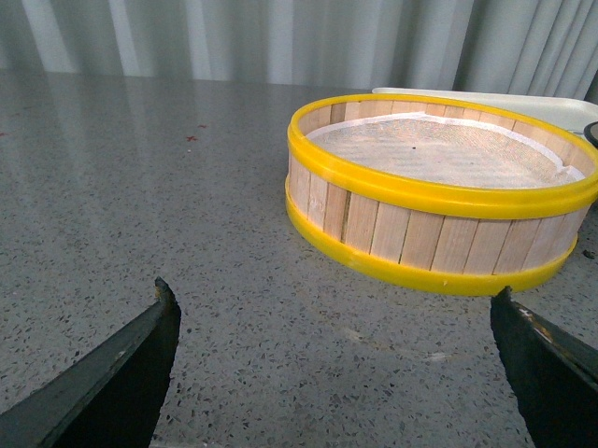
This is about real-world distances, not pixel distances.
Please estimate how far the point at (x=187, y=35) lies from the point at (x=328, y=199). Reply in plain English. Roughly 621 mm in a straight line.
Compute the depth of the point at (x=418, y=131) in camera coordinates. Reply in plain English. Depth: 372 mm.
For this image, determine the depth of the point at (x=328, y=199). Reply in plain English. 226 mm.
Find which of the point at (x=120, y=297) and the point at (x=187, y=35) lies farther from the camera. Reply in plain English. The point at (x=187, y=35) is farther.
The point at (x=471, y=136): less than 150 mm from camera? No.
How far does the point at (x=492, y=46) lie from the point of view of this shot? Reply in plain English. Estimated at 666 mm.
